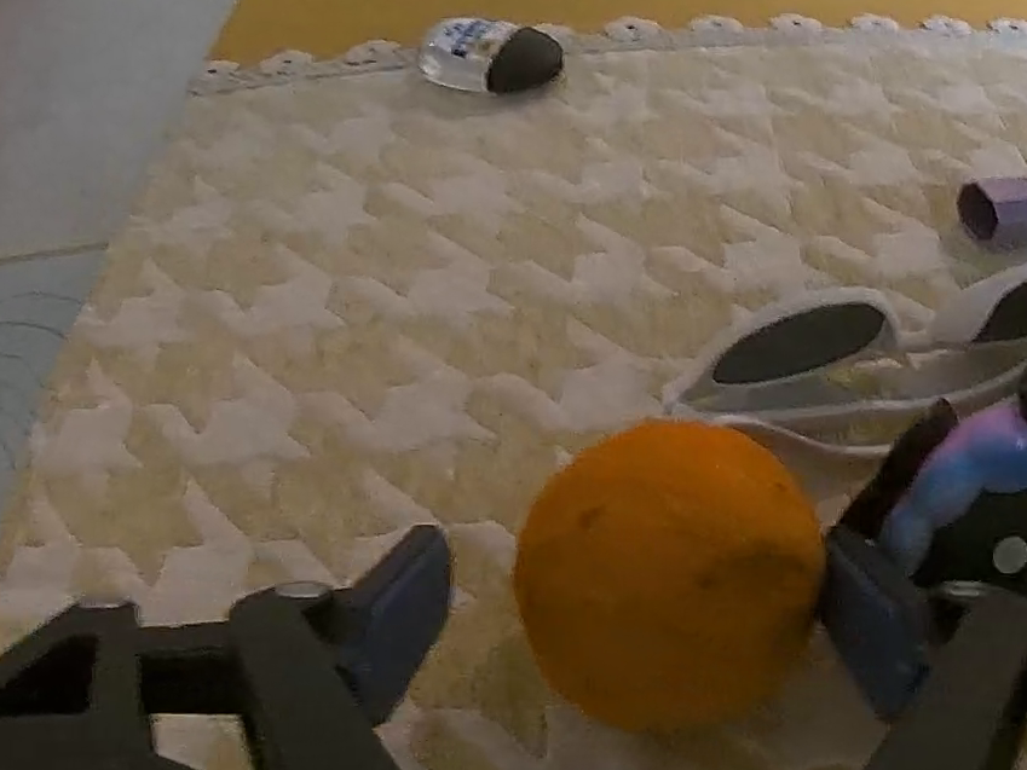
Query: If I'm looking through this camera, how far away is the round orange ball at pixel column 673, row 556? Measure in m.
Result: 0.130 m.
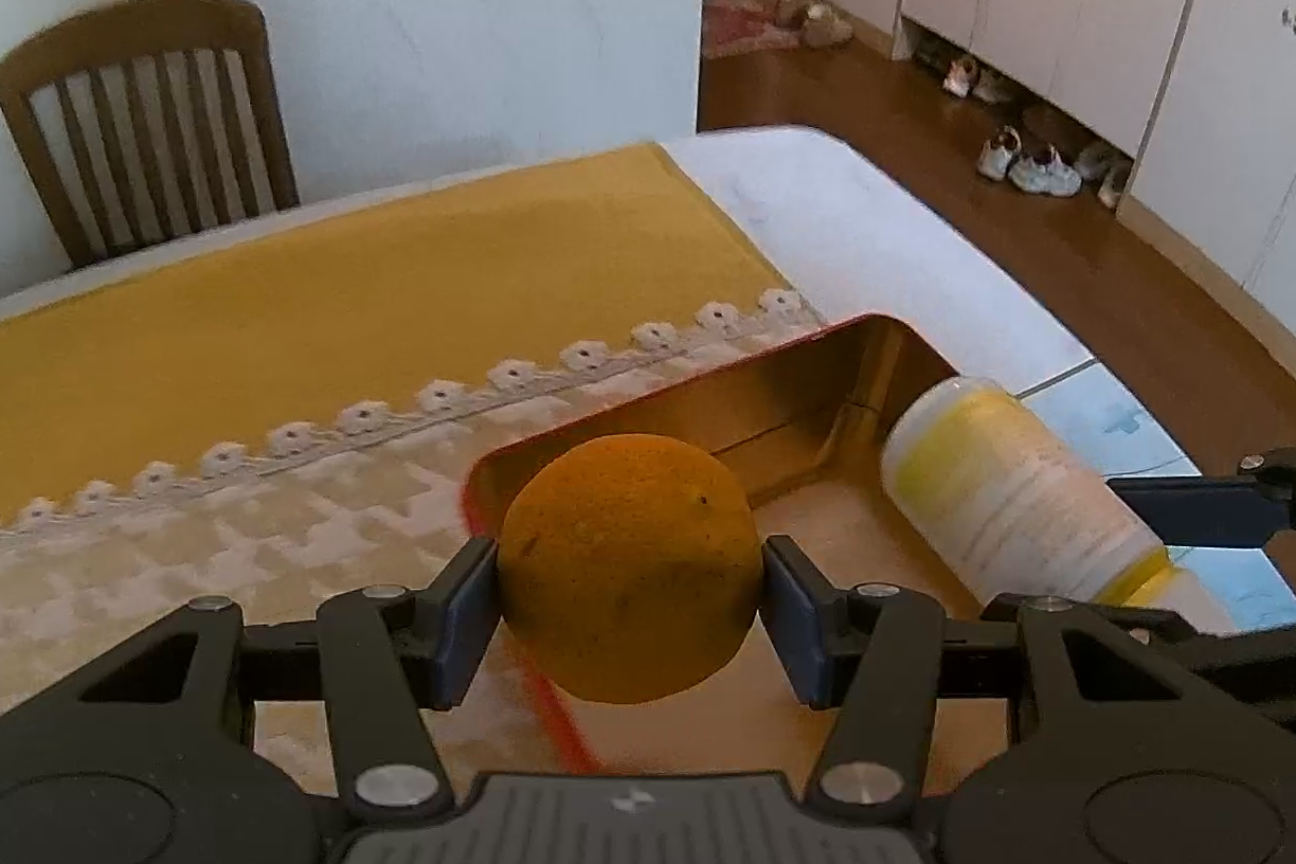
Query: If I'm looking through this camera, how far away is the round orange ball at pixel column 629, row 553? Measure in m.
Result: 0.129 m.
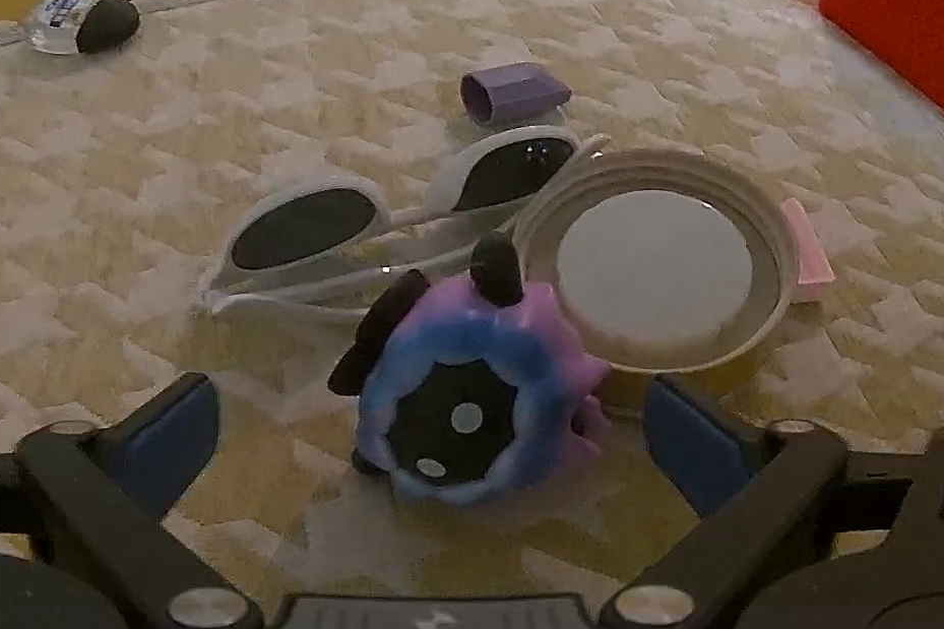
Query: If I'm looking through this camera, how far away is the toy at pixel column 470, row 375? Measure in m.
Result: 0.139 m.
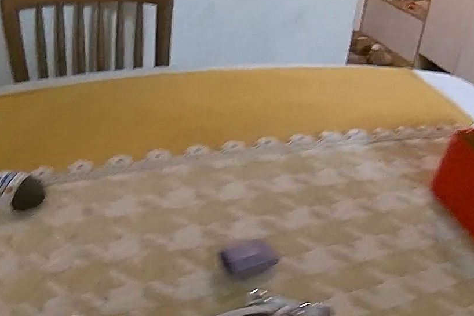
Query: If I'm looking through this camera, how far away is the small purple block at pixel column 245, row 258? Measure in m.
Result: 0.281 m.
